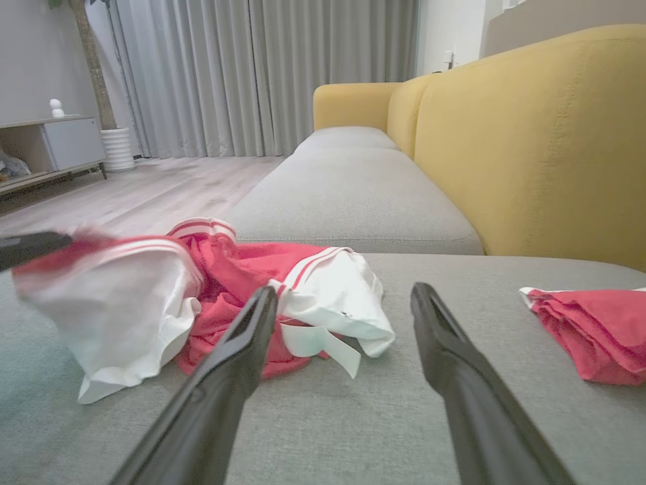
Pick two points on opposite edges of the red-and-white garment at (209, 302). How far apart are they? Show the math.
True size ≈ 26.6 cm
Edge pixels: (51, 319), (380, 285)
Size in pixels = √((380 - 51)² + (319 - 285)²) = 331 px
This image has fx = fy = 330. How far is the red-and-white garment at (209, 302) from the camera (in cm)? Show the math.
Depth = focal length · true size / size in pixels = 330 · 26.6 / 331 = 26.5 cm
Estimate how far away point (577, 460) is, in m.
0.191
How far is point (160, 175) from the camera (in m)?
2.832
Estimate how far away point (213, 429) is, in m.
0.064
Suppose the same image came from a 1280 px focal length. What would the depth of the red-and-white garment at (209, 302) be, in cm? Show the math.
Depth = focal length · true size / size in pixels = 1280 · 26.6 / 331 = 102.9 cm
